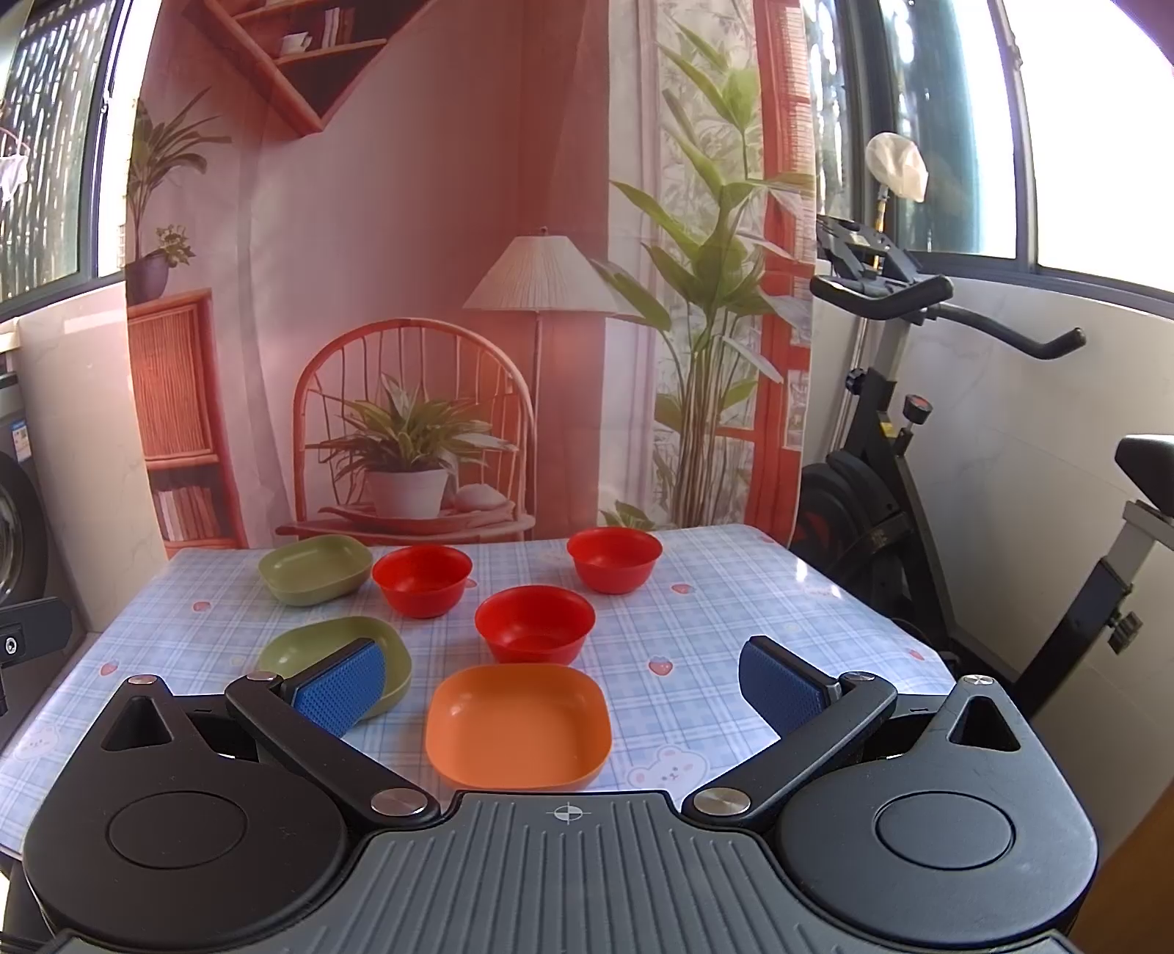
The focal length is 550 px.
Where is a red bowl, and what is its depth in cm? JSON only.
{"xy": [535, 623], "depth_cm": 57.0}
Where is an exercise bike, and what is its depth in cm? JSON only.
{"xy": [917, 411], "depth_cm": 76.5}
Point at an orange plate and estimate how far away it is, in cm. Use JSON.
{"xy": [519, 726], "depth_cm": 43.6}
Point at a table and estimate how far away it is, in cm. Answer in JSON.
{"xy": [734, 609], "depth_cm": 61.5}
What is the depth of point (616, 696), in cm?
48.6
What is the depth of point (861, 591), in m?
0.916
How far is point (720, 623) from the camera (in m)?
0.591
